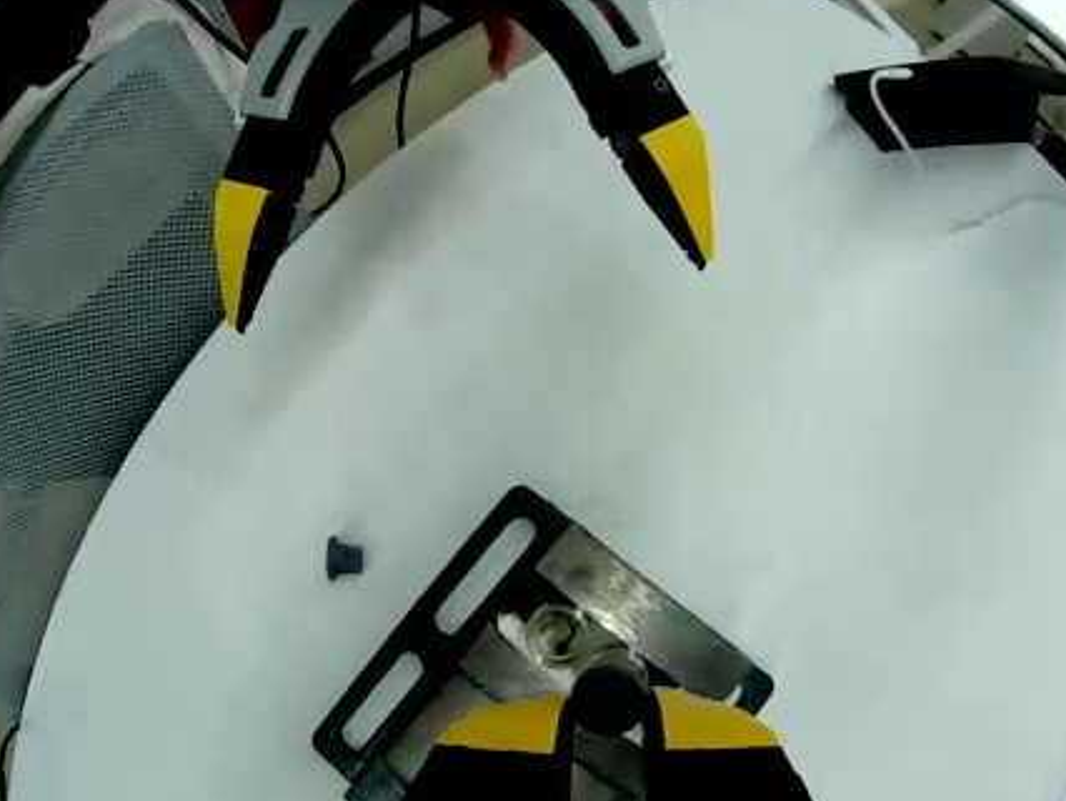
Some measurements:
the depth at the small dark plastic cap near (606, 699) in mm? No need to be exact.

Approximately 118mm.

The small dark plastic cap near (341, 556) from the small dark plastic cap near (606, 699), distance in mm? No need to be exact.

That's roughly 129mm.

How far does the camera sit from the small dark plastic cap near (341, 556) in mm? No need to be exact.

192mm.

